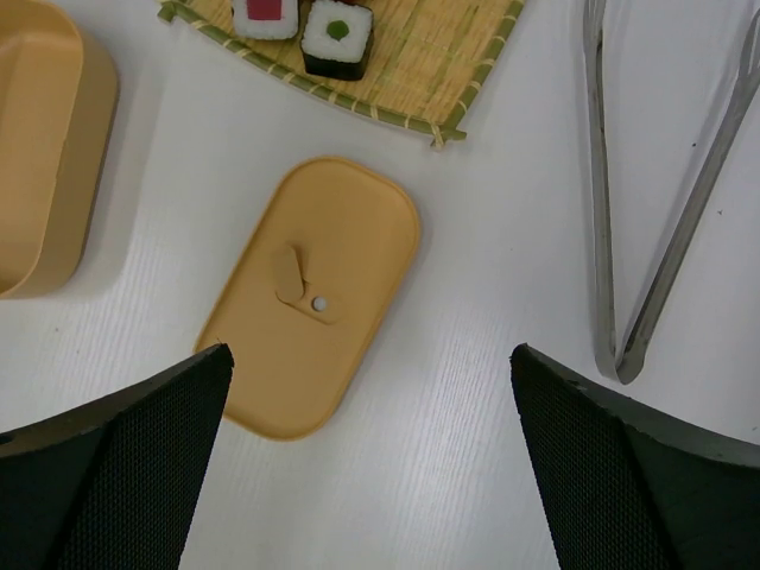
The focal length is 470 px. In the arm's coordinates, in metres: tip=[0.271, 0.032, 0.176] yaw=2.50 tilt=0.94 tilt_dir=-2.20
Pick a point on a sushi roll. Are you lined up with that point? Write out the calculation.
Sushi roll: pixel (336, 42)
Going straight down, the gripper lands at: (376, 336)
Gap right in the picture: about -0.025 m
Gap up in the picture: about 0.184 m
Picture right, in the arm's axes = (cos(yaw), sin(yaw)) = (cos(2.50), sin(2.50)) = (-0.801, 0.598)
Picture up, in the arm's axes = (-sin(yaw), cos(yaw)) = (-0.598, -0.801)
Move = gap right * picture right + gap up * picture up = -0.025 * (-0.801, 0.598) + 0.184 * (-0.598, -0.801) = (-0.090, -0.162) m
Target = tip + move = (0.271, 0.032) + (-0.090, -0.162) = (0.181, -0.130) m
Distance to move = sqrt((-0.090)^2 + (-0.162)^2) = 0.185 m
Lined up (within 0.02 m)? 0.185 >= 0.02, so no
